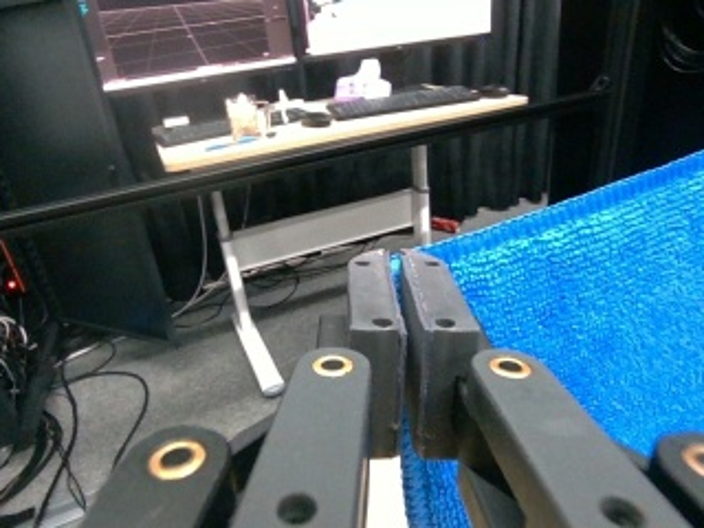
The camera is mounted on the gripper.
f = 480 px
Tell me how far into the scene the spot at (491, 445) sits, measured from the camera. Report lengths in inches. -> 2.5 inches
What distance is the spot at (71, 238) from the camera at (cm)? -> 147.9 centimeters
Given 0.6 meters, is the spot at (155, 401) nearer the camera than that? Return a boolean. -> false
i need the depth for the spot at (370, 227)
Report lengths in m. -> 1.777 meters
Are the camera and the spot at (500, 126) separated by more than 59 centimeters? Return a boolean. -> true
